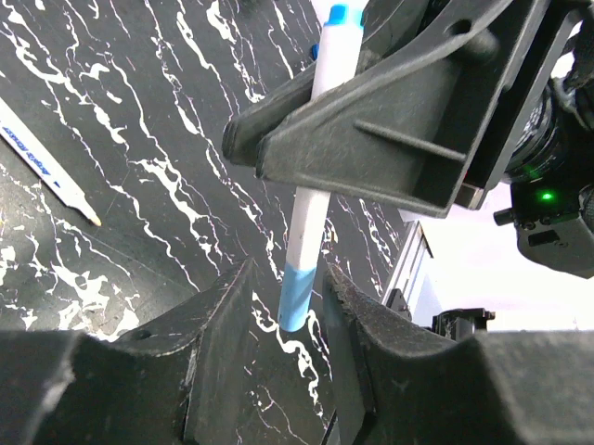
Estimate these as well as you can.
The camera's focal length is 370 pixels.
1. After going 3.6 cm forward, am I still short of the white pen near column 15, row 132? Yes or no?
yes
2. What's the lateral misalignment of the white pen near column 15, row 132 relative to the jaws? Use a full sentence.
The off-center distance of the white pen near column 15, row 132 from the gripper centerline is 0.153 m left.
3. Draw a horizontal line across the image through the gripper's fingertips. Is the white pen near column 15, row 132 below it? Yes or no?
No.
